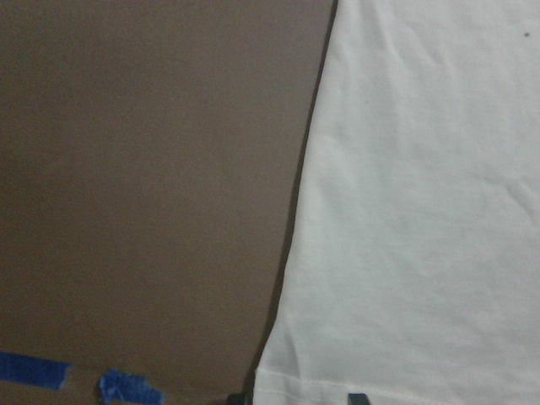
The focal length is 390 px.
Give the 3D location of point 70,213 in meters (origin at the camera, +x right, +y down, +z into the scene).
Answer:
(-0.078, 0.003, 0.153)

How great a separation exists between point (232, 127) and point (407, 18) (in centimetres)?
9.9

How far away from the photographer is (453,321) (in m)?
0.17

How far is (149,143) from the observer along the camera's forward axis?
16.1 cm

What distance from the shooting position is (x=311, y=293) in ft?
0.54

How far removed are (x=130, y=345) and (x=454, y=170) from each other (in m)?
0.16

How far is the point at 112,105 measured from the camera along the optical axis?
16.0 cm

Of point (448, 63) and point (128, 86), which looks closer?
point (128, 86)

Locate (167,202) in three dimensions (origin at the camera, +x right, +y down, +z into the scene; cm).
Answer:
(-4.2, -0.1, 15.9)

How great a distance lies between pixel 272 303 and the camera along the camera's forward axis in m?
0.16

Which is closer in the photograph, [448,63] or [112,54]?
[112,54]

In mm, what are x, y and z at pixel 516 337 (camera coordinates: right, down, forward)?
(110, 60, 175)

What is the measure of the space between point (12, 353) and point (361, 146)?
0.16 metres

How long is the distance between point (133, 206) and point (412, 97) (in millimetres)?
132

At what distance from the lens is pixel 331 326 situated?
6.41 inches

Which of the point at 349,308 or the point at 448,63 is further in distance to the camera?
the point at 448,63

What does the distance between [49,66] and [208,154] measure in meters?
0.07

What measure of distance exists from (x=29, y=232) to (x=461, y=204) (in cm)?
18.2

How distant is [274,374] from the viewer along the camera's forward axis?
0.16 m

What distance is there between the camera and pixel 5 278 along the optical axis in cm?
14.7

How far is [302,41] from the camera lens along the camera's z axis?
176 millimetres
